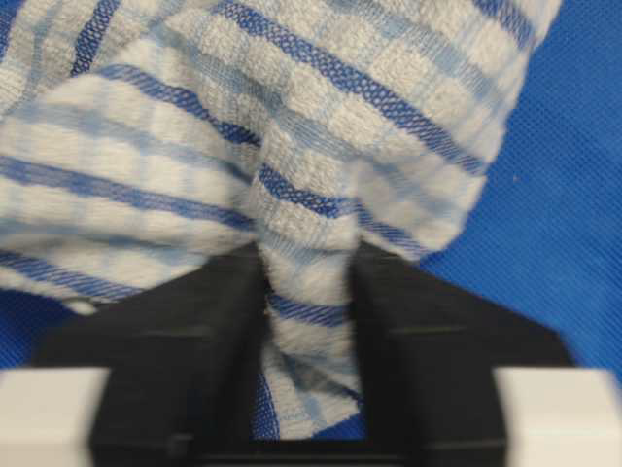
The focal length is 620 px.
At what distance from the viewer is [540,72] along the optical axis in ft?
0.537

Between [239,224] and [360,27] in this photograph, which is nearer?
[360,27]

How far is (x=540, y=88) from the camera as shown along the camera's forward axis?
6.44 inches

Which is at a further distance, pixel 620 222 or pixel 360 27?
pixel 620 222

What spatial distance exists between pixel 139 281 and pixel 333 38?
7.7 centimetres

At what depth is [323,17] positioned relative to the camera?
0.128m

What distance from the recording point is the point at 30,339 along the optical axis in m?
0.169

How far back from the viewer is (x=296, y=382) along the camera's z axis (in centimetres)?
16.3

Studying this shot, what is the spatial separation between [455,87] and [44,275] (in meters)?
0.109

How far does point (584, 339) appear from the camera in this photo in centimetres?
16.1

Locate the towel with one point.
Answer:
[292, 118]

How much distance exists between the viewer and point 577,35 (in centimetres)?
16.3

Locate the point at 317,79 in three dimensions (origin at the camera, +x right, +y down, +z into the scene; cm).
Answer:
(0.4, -3.1, 12.9)

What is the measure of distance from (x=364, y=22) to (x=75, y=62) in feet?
0.265

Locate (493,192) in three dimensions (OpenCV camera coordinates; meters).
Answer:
(0.051, -0.010, 0.164)

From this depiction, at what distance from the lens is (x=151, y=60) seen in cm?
15.1

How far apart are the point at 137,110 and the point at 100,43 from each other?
0.077 feet
